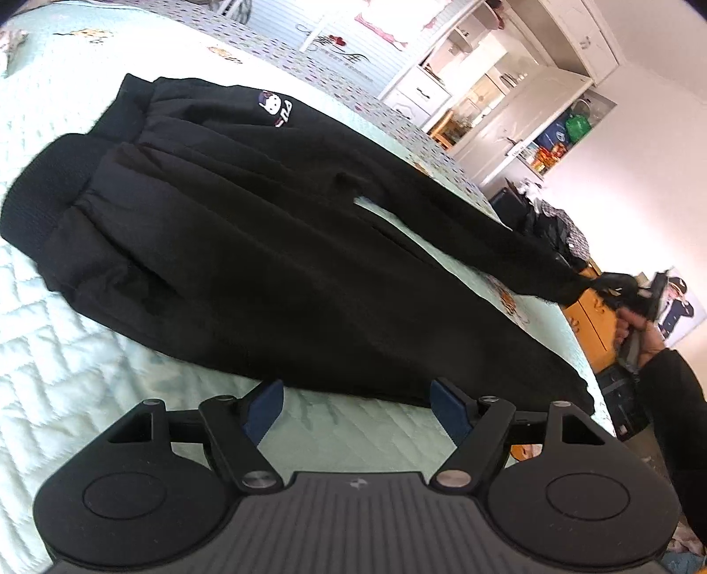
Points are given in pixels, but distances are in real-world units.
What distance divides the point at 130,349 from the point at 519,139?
3.14 metres

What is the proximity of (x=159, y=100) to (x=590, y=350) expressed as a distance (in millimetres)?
1710

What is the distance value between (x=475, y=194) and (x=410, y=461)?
1229 mm

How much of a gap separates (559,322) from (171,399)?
2.995ft

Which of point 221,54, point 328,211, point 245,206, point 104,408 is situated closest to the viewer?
point 104,408

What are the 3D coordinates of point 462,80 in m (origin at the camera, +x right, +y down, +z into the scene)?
(1.556, -3.320, 3.862)

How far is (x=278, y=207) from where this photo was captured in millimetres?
264

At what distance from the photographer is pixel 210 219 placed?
0.16 m

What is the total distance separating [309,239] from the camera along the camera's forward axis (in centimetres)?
26.1

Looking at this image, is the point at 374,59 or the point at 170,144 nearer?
the point at 170,144

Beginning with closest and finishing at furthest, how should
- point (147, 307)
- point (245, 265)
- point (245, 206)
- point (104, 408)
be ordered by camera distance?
point (104, 408), point (147, 307), point (245, 265), point (245, 206)

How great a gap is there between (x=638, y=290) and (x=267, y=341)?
1.771 feet

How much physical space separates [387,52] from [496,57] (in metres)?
3.15

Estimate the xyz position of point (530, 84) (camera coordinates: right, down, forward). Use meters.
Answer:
(1.784, -2.269, 2.479)

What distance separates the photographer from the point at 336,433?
185 mm

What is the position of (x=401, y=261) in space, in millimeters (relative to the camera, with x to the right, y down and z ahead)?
(47, -47, 346)

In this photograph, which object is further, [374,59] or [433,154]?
[374,59]

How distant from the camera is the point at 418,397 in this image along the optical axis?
0.760ft

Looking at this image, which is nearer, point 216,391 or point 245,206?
point 216,391

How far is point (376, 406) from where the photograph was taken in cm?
21.7

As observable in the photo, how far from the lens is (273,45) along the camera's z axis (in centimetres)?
94.9

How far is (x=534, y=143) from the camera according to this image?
2429mm

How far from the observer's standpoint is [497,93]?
13.635 ft
